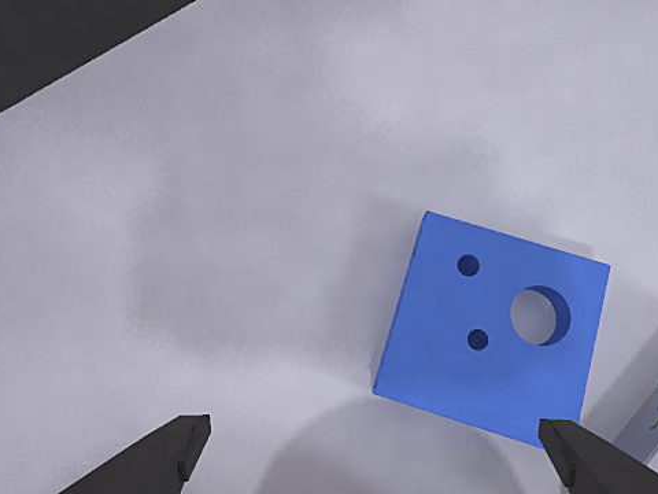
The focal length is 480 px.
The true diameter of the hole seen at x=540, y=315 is 2.0 centimetres.
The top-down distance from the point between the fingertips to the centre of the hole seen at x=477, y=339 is 4.2 centimetres.
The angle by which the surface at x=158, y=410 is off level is 0°.
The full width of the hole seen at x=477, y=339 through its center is 0.7 centimetres.
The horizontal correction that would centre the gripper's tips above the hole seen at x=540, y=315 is 6.5 centimetres.
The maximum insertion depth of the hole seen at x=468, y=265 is 1.1 centimetres.
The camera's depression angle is 78°.
